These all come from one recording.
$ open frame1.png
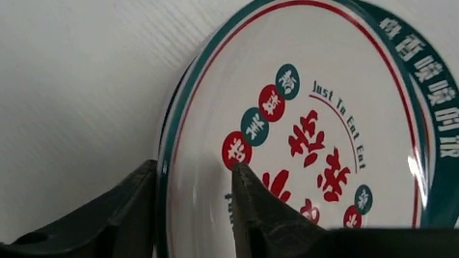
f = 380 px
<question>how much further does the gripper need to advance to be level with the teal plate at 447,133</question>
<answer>7.4 centimeters</answer>
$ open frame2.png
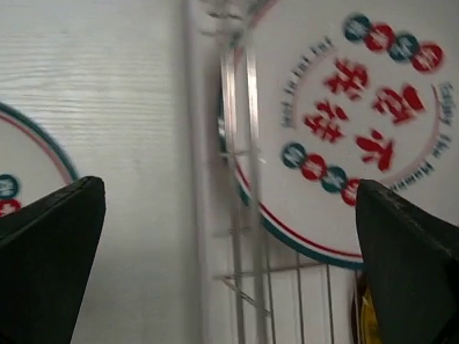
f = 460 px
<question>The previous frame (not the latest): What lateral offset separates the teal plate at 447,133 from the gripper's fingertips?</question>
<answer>right by 16.4 centimeters</answer>
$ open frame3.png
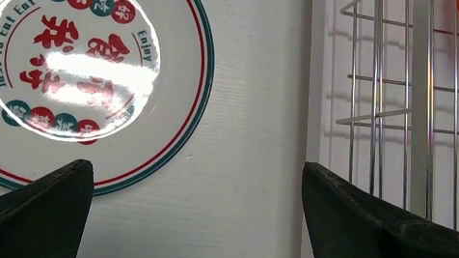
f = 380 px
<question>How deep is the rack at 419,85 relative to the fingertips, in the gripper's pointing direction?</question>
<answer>6.7 centimeters</answer>
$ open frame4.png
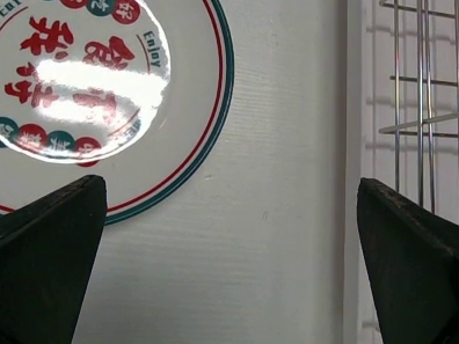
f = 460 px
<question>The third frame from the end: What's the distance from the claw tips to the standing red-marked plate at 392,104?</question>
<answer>17.0 centimeters</answer>
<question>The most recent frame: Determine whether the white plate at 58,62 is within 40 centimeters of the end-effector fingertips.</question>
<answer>yes</answer>
